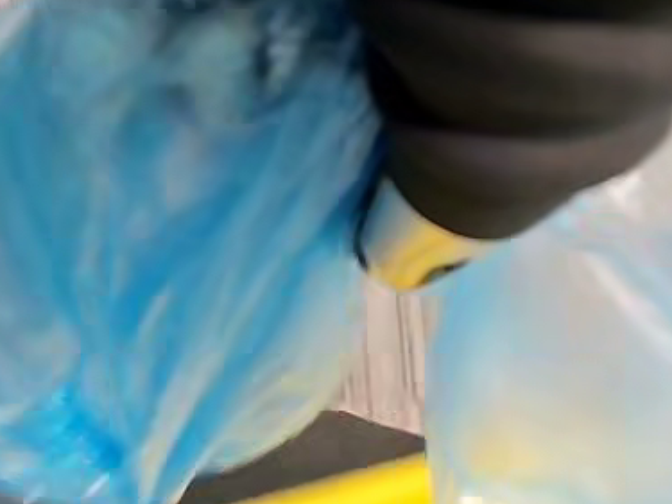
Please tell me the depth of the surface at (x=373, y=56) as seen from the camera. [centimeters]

7.4 centimeters.

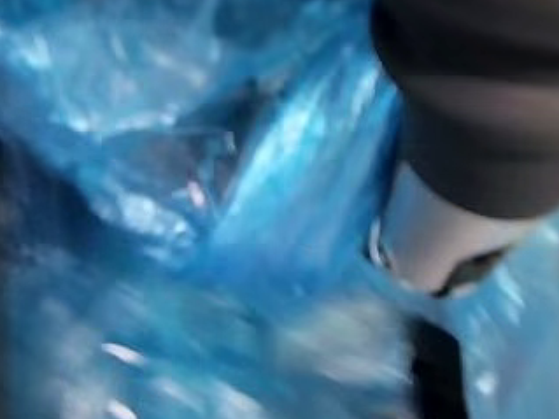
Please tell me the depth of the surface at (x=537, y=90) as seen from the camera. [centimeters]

5.1 centimeters.

